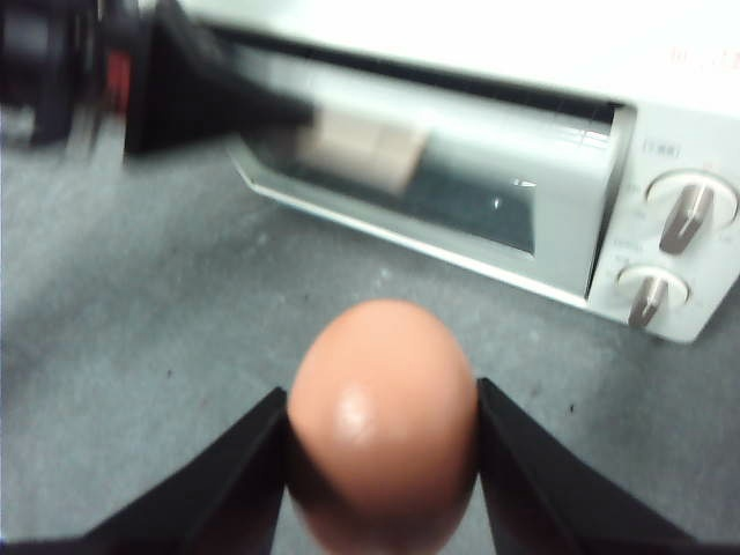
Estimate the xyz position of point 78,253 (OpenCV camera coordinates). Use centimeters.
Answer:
(-28.9, -2.1, 50.3)

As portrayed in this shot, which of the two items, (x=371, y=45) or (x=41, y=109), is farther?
(x=371, y=45)

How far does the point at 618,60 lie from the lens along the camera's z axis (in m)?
0.21

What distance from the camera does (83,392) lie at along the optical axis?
0.42 meters

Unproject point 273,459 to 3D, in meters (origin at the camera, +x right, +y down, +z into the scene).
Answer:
(-0.020, 0.035, 0.100)

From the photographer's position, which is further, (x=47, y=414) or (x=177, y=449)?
(x=47, y=414)

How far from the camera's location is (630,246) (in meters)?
0.27

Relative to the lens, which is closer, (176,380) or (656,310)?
(656,310)

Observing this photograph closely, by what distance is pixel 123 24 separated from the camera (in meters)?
0.22

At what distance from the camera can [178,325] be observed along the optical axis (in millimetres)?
437

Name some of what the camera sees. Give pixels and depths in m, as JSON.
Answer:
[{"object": "egg", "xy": [384, 419], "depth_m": 0.094}]

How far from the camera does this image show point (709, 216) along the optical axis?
0.23 meters

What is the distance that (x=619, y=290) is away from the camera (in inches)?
12.08

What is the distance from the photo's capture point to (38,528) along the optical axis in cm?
36.8

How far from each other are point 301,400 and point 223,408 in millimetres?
311

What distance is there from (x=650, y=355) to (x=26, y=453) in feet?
1.51

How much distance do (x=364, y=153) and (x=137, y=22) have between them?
0.11 metres

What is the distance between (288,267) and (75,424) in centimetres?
20.3
